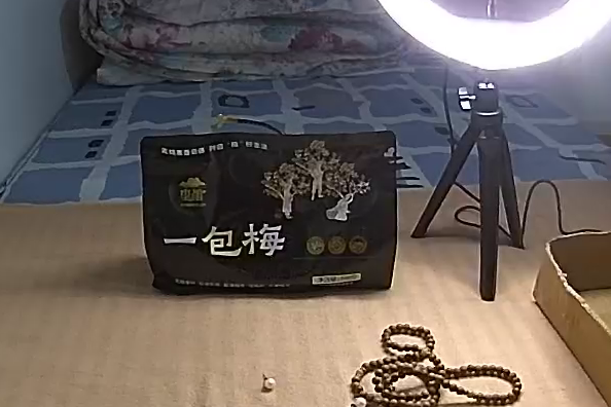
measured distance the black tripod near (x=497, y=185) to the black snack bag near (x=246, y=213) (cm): 24.4
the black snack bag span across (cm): 14.6
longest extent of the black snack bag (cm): 23.3
